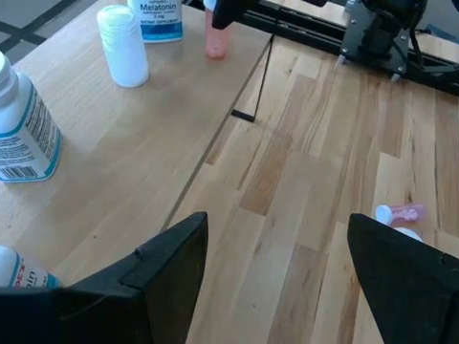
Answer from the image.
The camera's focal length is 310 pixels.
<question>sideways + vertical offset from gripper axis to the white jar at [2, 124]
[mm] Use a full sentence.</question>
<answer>To line the gripper up with the white jar at [2, 124] in its own frame, it should move 159 millimeters left and 22 millimeters up.</answer>
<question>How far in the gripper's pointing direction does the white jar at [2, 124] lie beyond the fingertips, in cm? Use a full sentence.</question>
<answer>Along the gripper's pointing direction, the white jar at [2, 124] lies ahead of the fingertips by 8.1 centimeters.</answer>
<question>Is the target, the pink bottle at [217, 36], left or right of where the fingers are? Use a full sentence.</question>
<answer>Measured against the claw, the pink bottle at [217, 36] lies left.</answer>
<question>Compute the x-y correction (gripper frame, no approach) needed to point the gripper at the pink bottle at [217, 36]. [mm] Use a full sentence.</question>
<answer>The sideways and vertical offset from the gripper's axis to the pink bottle at [217, 36] is 50 millimeters left and 80 millimeters up.</answer>
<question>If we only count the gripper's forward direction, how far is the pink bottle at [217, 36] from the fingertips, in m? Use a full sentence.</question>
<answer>Only counting the approach direction, the pink bottle at [217, 36] is forward of the fingertip plane by 0.240 meters.</answer>
